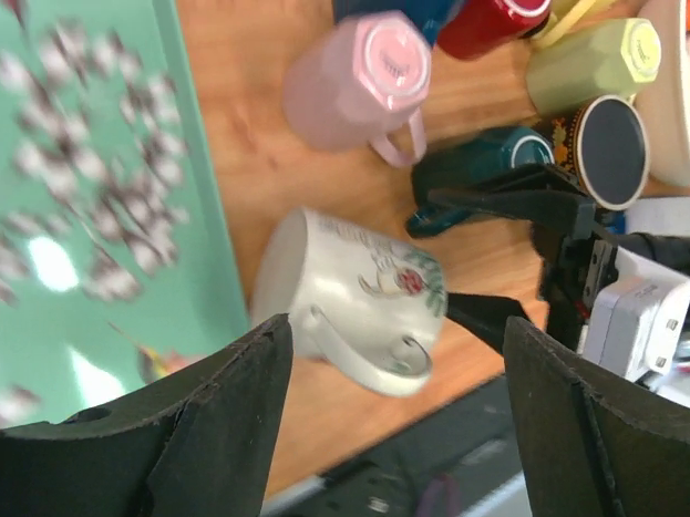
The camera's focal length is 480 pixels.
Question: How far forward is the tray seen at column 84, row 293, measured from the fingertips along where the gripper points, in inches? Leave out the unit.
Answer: 4.1

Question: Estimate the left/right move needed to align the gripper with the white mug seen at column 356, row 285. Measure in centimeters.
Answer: 2.8 to the left

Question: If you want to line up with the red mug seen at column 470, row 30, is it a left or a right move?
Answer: right

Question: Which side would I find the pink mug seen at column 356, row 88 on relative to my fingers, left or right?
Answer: left

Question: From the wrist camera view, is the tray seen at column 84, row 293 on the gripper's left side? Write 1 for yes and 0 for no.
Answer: 1

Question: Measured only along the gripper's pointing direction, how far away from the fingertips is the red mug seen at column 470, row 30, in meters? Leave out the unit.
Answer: 0.351

